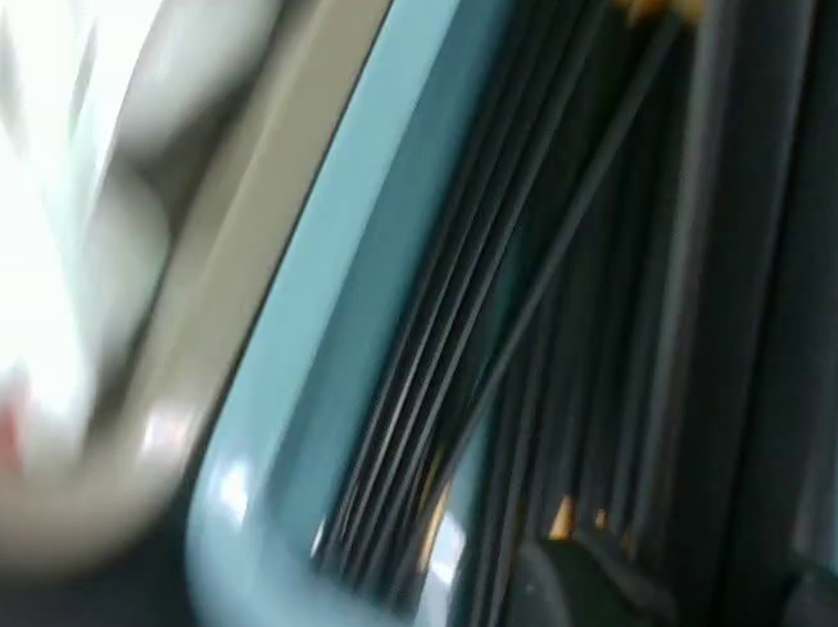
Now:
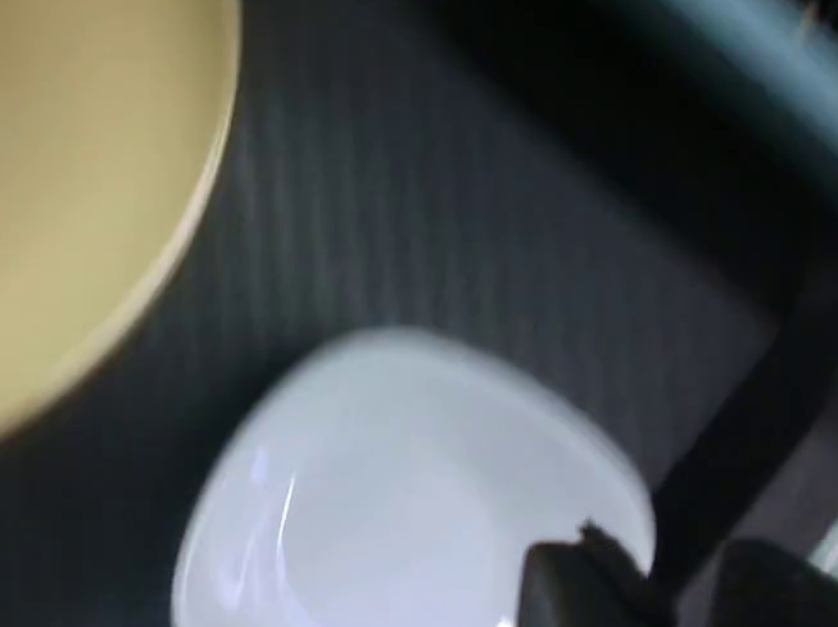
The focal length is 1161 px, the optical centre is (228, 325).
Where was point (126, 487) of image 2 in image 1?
out of view
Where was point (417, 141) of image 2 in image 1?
out of view
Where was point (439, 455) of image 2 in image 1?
out of view
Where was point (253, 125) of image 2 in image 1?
out of view
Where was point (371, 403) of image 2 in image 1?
out of view
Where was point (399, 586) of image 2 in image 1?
out of view
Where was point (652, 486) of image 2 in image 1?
out of view
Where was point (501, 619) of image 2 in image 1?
out of view
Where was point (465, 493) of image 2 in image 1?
out of view
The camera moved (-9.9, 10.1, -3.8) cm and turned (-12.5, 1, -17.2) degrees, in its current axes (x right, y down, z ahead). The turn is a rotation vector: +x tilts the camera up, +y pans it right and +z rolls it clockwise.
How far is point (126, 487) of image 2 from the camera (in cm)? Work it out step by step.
In image 1: out of view, so can't triangulate
Depth by eye ≈ 35.2 cm
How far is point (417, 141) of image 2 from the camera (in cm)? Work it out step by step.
In image 1: out of view, so can't triangulate
Depth by eye ≈ 36.9 cm
